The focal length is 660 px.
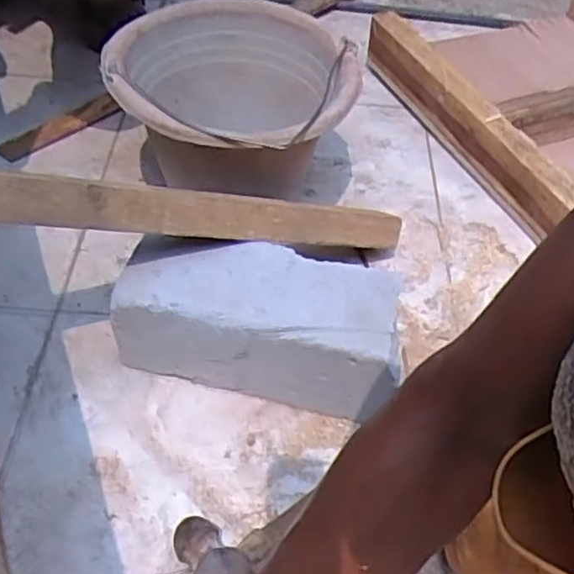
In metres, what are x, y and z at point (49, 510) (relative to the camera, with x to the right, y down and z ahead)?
(-0.188, 0.177, 0.524)

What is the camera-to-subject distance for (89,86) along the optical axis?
3.091 ft

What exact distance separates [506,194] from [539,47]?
0.448 m

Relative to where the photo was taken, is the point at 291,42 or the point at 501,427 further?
the point at 291,42

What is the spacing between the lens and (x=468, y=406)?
0.322 metres

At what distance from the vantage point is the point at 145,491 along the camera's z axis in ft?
1.777

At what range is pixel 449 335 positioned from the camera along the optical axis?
2.166 ft

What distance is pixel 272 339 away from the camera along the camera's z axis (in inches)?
21.24

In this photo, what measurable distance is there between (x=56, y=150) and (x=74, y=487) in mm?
433

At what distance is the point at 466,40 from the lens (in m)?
1.012

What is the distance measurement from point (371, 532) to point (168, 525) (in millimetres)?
231

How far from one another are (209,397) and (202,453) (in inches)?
2.19

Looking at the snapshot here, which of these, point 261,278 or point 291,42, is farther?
point 291,42

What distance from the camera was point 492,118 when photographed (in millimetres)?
778

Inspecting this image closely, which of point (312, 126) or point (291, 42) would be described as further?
point (291, 42)

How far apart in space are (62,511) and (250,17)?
0.544 meters

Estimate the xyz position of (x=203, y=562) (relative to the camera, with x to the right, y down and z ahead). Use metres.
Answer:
(-0.059, 0.197, 0.470)

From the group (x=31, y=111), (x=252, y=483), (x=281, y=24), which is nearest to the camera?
(x=252, y=483)

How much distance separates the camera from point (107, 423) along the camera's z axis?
578 mm

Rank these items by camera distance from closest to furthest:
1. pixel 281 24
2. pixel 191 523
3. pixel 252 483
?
pixel 191 523, pixel 252 483, pixel 281 24

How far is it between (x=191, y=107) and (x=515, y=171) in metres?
0.387

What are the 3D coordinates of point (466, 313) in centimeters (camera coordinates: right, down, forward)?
(18.6, 2.8, 68.0)

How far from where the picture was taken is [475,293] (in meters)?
0.698
